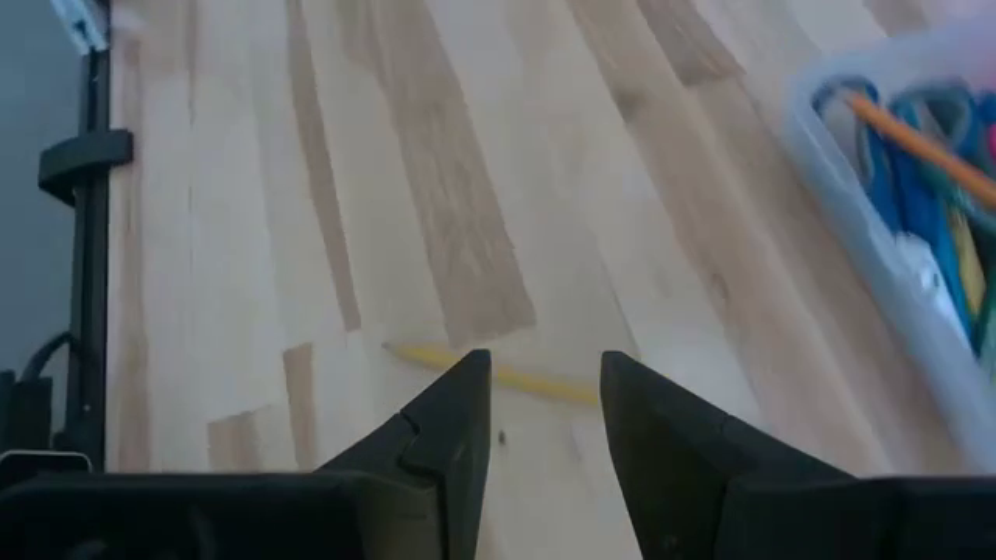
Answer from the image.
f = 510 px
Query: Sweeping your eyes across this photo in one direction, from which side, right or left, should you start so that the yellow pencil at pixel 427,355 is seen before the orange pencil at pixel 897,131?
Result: left
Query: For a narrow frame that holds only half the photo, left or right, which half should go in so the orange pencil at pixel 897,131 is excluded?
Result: left
